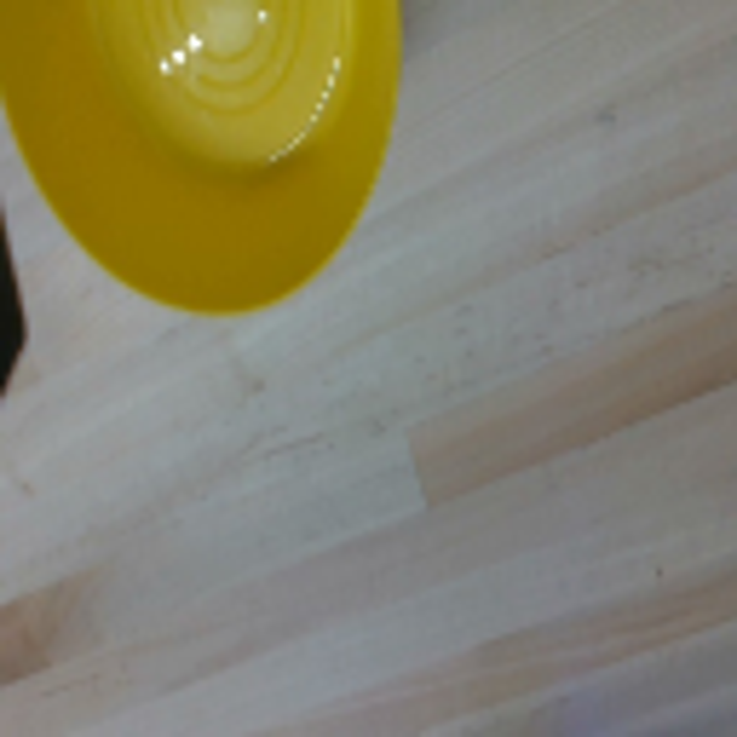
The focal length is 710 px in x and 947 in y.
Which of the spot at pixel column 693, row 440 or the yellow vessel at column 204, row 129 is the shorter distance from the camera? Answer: the yellow vessel at column 204, row 129
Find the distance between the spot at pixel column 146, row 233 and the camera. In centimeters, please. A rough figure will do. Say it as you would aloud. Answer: twenty-four centimetres
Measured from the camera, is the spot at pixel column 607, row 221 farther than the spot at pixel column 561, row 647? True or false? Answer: false
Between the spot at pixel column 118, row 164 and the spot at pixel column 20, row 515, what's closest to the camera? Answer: the spot at pixel column 118, row 164
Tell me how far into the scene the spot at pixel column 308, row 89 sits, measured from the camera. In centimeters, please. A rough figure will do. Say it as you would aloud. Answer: twenty-five centimetres
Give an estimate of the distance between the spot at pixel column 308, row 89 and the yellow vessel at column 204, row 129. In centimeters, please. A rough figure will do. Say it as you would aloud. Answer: four centimetres
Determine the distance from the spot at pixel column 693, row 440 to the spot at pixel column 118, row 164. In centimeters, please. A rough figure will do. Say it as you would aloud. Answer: twenty-four centimetres
